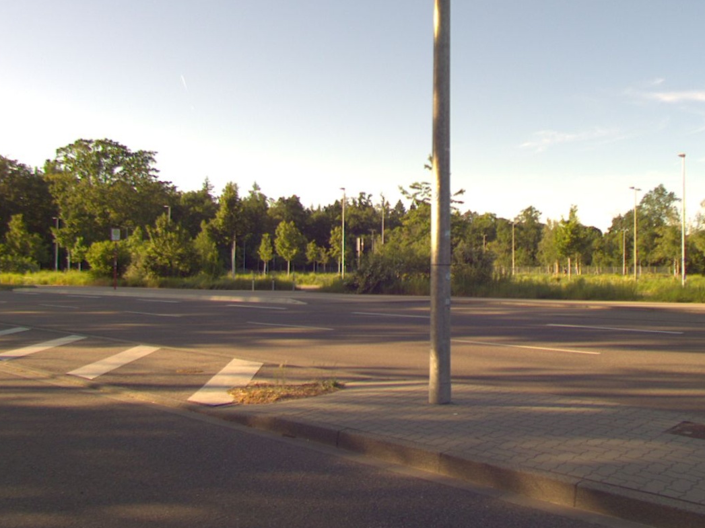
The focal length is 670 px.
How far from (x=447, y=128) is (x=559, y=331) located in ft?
28.0

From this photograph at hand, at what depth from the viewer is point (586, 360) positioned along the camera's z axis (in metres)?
9.60

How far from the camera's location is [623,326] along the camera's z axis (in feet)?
47.7

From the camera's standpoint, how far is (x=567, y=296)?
84.6 ft

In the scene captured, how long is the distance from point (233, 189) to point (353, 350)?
31.0m

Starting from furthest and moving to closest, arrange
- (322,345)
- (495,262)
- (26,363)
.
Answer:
(495,262)
(322,345)
(26,363)

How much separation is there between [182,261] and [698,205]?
133 feet

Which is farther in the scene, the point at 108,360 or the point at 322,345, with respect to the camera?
the point at 322,345

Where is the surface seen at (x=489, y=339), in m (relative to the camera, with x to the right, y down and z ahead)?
(2.57, 1.36, 12.48)

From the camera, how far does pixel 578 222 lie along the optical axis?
150 feet

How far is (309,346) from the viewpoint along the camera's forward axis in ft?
38.6

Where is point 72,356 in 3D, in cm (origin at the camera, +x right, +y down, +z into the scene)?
(-451, 144, 1123)

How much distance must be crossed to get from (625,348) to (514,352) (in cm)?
189

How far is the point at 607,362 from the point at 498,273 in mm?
20540

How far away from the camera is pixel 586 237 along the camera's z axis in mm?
46175

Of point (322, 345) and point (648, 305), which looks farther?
point (648, 305)

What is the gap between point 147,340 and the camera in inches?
532

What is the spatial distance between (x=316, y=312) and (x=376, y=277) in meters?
11.0

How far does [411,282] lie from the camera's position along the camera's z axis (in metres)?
30.0

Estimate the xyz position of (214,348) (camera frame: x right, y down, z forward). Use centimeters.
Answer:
(-236, 140, 1177)

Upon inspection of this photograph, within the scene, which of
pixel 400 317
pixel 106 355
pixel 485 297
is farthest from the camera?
pixel 485 297

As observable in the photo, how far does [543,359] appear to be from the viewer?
9.84m

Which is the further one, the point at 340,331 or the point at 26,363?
the point at 340,331
